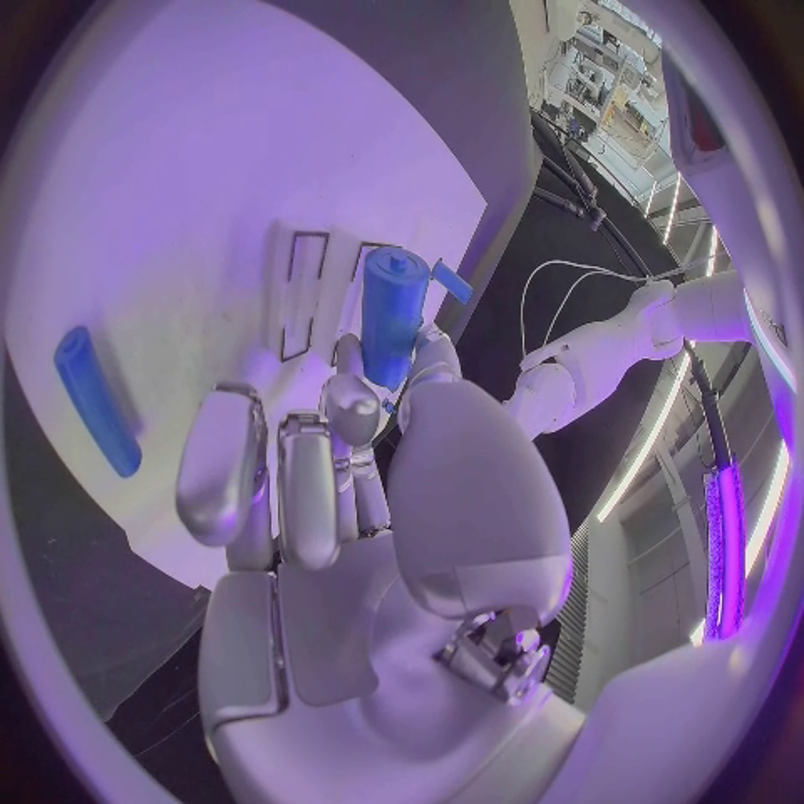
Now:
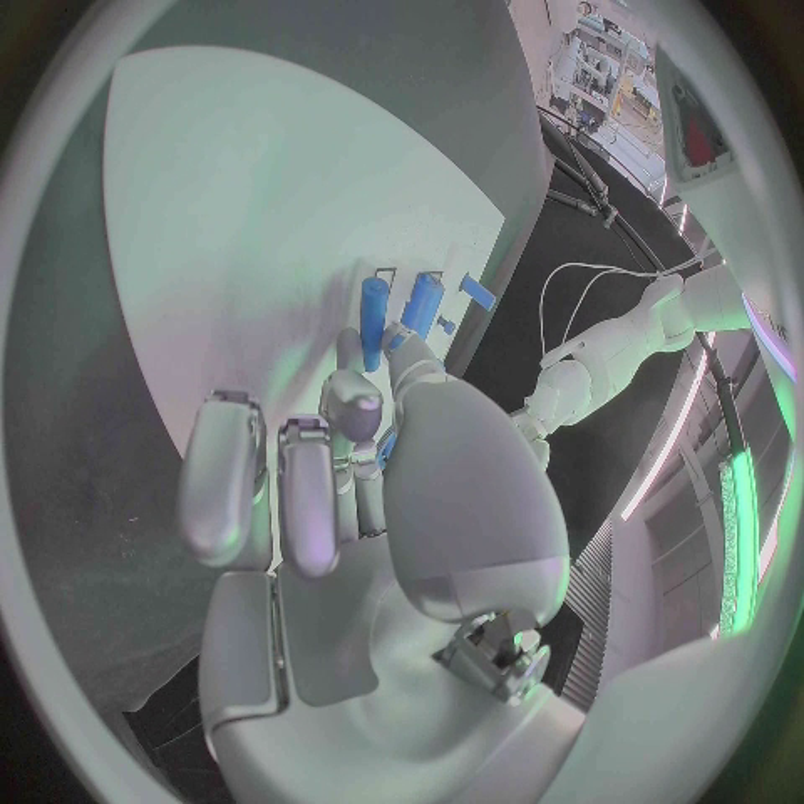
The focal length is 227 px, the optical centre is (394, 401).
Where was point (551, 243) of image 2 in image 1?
[536, 241]
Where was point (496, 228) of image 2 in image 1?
[478, 214]
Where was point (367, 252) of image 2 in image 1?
[298, 217]
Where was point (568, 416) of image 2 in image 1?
[550, 422]
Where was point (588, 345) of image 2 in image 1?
[572, 348]
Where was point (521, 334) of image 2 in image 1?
[501, 333]
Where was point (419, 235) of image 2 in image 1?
[377, 203]
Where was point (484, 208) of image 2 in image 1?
[465, 187]
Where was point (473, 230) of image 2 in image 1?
[450, 210]
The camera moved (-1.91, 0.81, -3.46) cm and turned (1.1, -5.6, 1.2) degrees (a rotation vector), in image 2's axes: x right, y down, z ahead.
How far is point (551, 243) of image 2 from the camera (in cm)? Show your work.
Match in image 1: (536, 241)
Lens distortion: too large to triangulate
Depth by eye ≈ 52.4 cm
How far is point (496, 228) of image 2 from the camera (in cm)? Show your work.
Match in image 1: (478, 214)
Lens distortion: too large to triangulate
Depth by eye ≈ 27.1 cm
